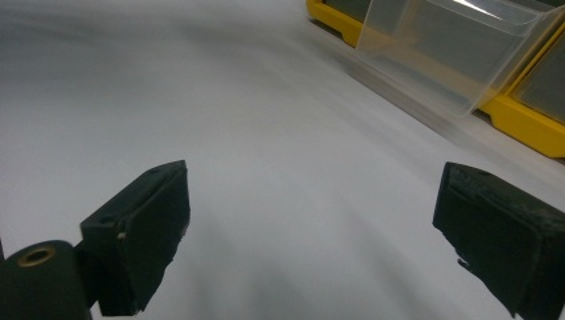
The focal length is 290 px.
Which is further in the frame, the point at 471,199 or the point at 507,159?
the point at 507,159

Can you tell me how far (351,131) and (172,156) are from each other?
0.134m

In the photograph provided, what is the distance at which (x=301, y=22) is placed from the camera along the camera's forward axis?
0.386 meters

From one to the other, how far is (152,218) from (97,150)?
0.442ft

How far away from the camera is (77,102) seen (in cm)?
20.5

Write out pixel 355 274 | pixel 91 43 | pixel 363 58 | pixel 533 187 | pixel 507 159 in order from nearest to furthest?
pixel 355 274 → pixel 533 187 → pixel 507 159 → pixel 91 43 → pixel 363 58

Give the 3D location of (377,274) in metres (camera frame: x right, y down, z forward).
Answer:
(0.049, 0.058, 0.147)

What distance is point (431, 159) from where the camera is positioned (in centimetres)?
22.1

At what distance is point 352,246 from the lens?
156 millimetres

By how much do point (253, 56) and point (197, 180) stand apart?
0.559 ft

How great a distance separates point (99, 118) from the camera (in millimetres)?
197

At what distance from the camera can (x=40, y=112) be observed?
19.1cm

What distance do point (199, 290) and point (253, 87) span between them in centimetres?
17.5

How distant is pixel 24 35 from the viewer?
256 mm

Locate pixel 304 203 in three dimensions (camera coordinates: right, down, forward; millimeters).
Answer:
(13, 26, 172)

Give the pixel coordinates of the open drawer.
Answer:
[447, 54]

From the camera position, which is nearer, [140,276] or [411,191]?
[140,276]

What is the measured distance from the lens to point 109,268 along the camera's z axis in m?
0.062
